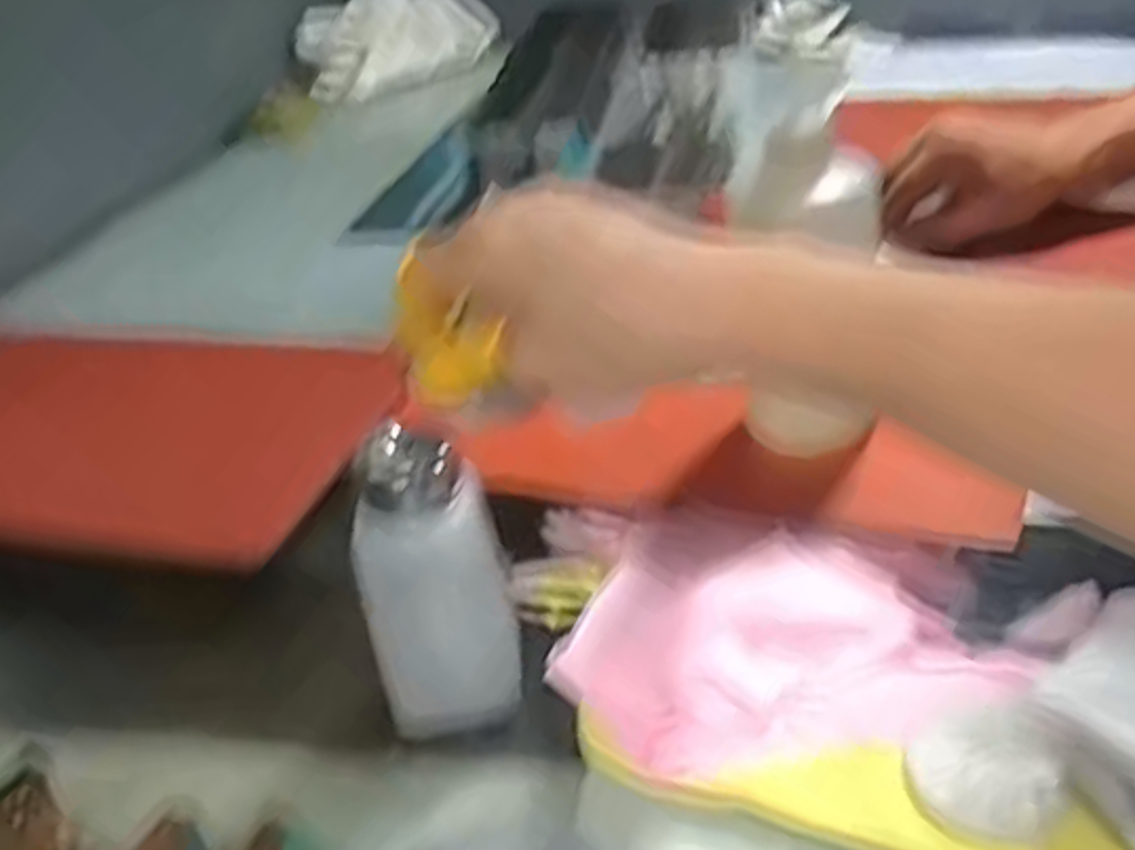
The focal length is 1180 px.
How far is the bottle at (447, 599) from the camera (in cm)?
48.2
